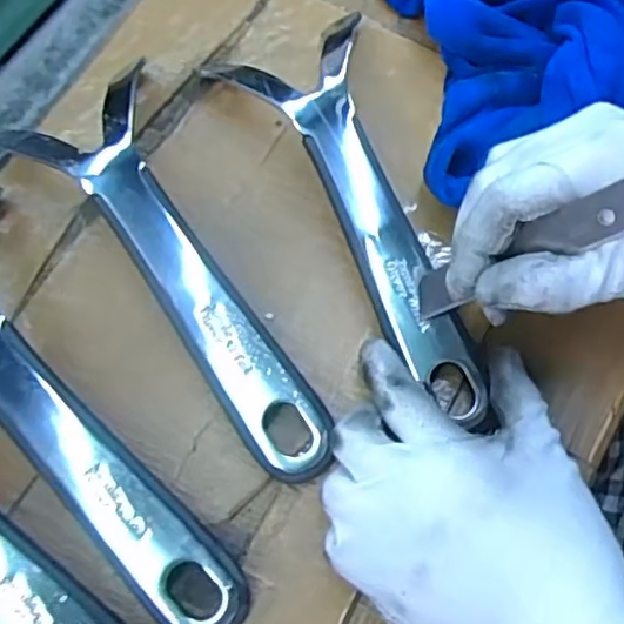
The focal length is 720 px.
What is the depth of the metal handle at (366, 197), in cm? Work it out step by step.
Endpoints: (329, 25), (480, 433)
Real size ≈ 20.0 cm
Apparent size = √((480 - 329)² + (433 - 25)²) = 435 px
Depth = focal length · real size / apparent size = 720 · 20.0 / 435 = 33.1 cm
